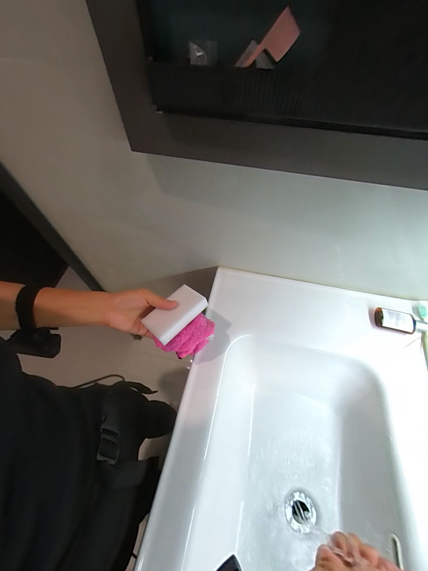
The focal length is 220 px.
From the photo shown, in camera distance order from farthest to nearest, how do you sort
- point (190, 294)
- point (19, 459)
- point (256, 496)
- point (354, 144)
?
1. point (256, 496)
2. point (190, 294)
3. point (354, 144)
4. point (19, 459)

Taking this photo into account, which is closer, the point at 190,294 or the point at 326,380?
the point at 190,294

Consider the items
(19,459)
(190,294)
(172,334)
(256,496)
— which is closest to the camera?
(19,459)

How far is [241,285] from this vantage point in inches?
22.40

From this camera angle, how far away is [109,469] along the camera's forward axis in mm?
295

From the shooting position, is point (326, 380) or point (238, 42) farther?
point (326, 380)

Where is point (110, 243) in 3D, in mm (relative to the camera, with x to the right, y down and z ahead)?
(-289, -117, 629)

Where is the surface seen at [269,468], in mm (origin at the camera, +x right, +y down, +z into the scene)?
(114, 380, 465)

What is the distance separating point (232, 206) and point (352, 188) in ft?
0.638

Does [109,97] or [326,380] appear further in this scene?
[326,380]

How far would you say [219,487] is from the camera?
0.437 metres

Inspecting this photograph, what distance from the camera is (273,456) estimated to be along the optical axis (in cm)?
47.6

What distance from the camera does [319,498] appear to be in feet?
1.447

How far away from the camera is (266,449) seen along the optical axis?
0.481 meters

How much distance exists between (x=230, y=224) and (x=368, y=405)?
0.466m

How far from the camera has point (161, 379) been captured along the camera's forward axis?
1.203 m

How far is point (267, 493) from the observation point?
444 millimetres

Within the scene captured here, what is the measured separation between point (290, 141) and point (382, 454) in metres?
0.571

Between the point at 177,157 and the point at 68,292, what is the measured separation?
26.5cm

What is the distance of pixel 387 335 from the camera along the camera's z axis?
19.42 inches

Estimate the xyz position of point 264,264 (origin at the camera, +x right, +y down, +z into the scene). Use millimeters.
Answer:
(122, -51, 546)

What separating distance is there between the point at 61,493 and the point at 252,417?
1.217ft

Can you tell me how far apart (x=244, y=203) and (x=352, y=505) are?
0.599 metres
